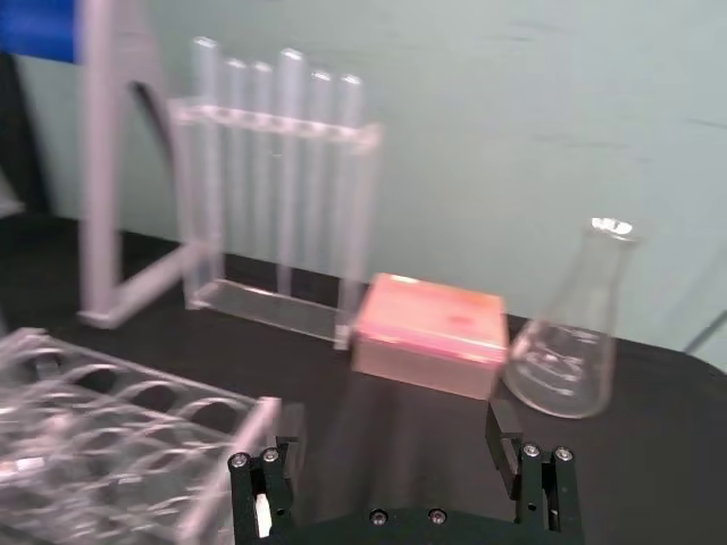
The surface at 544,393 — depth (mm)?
I'd say 356 mm.

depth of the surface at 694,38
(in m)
Somewhere near 0.565 m.

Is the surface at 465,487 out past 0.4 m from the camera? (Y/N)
N

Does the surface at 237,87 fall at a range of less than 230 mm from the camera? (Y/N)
N

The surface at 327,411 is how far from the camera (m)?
Maybe 0.335 m.

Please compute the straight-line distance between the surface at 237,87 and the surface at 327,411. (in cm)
Estimated: 25.4 cm.

